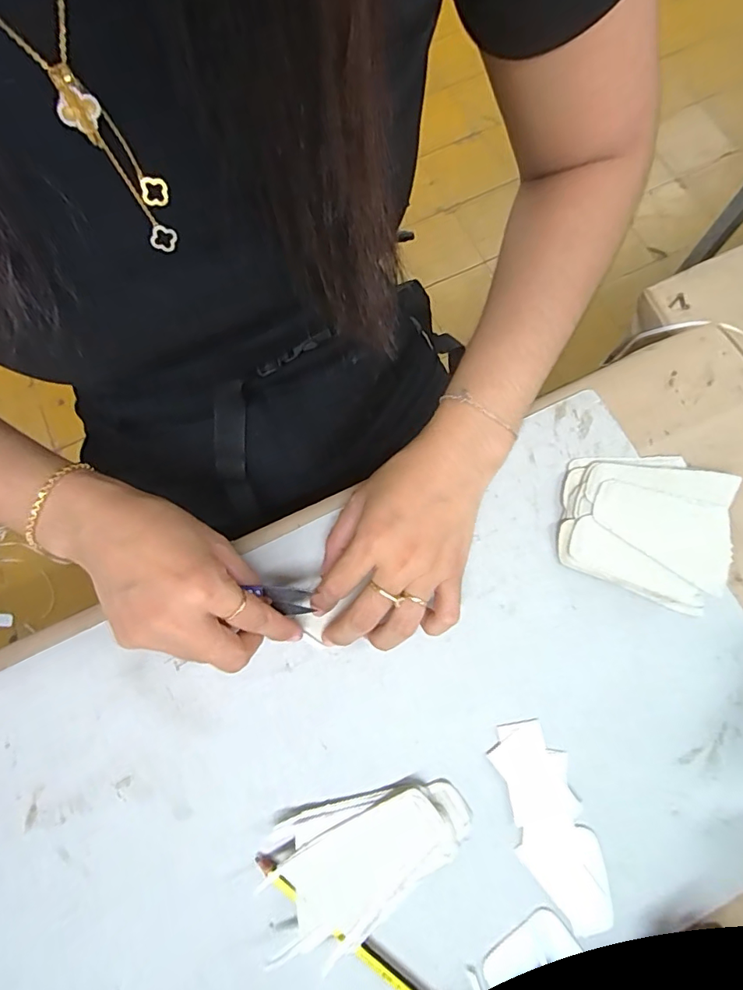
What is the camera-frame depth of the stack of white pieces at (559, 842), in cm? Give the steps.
Edge pixels: (511, 723), (590, 937)
Real span parallel to the image plane ≈ 13.4 cm
Span in pixels = √((590 − 511)² + (937 − 723)²) = 228 px
Focal length ≈ 490 px
Depth = focal length × real span / span in pixels = 490 × 13.4 / 228 = 28.8 cm
